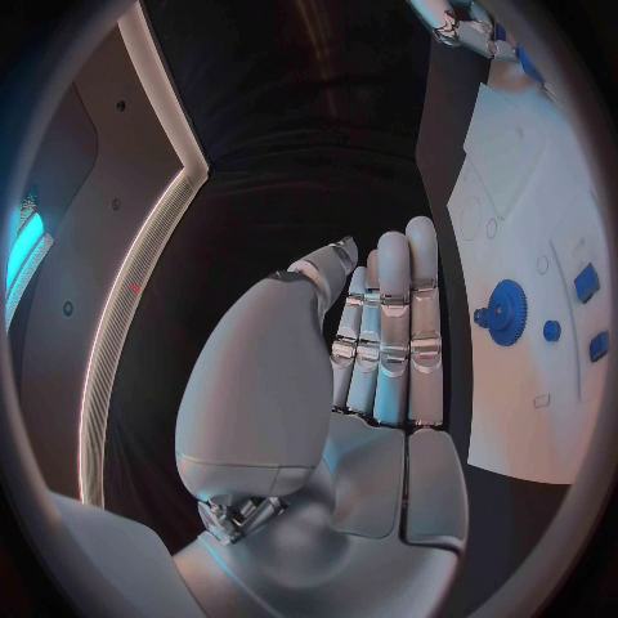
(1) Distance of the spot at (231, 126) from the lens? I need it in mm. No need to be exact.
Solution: The image puts the spot at (231, 126) at a depth of 1074 mm.
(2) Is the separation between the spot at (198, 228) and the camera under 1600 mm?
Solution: yes
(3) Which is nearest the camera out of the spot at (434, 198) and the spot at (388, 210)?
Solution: In the depth comparison of the spot at (434, 198) and the spot at (388, 210), the closer one is the spot at (434, 198).
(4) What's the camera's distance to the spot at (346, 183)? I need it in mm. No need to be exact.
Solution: The spot at (346, 183) is at a depth of 873 mm.
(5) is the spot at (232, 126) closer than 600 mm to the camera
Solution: no
